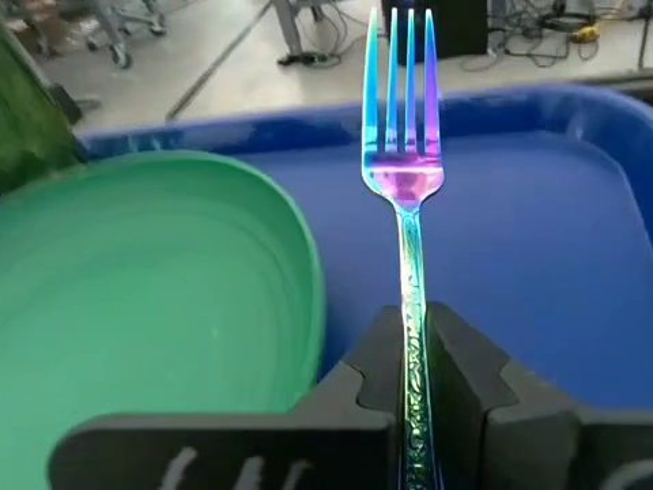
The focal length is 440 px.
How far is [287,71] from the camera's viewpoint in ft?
7.922

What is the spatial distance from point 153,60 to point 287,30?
1092 mm

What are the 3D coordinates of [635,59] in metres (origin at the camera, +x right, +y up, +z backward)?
(1.354, 0.814, -1.813)

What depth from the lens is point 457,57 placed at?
2.173 metres

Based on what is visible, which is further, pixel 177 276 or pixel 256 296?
pixel 177 276

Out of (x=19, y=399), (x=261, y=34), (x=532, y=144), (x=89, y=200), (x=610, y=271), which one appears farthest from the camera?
(x=261, y=34)

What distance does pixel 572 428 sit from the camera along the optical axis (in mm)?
36

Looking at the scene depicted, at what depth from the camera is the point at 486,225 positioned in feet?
0.667

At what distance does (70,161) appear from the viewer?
300mm

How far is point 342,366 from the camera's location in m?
0.073

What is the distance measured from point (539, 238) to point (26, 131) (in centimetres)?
29.3

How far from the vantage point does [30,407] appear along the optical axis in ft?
0.637

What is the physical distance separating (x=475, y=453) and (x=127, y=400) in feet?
0.522

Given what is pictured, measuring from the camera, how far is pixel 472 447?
0.200ft

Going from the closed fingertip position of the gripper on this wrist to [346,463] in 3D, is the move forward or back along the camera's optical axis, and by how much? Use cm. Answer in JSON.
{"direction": "back", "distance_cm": 7.2}

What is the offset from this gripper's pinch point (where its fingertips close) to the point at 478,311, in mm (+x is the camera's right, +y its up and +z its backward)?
(42, -8, -66)

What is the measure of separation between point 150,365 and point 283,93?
2214 mm

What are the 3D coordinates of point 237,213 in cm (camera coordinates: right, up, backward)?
(-4.2, 1.5, -21.3)

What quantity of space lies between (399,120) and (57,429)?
6.92 inches

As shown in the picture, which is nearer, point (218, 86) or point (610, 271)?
point (610, 271)

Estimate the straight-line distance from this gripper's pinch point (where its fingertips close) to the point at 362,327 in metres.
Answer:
0.076

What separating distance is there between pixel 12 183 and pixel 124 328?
0.148 m

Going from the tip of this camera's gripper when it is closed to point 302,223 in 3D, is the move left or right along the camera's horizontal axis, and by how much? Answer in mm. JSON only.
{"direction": "left", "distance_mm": 28}

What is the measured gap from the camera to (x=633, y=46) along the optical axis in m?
1.888

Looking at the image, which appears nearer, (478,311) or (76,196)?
(478,311)

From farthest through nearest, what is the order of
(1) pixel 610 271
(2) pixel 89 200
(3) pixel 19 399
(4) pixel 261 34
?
(4) pixel 261 34, (2) pixel 89 200, (3) pixel 19 399, (1) pixel 610 271

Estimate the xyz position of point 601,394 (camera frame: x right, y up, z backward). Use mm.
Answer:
(92, -50, -139)
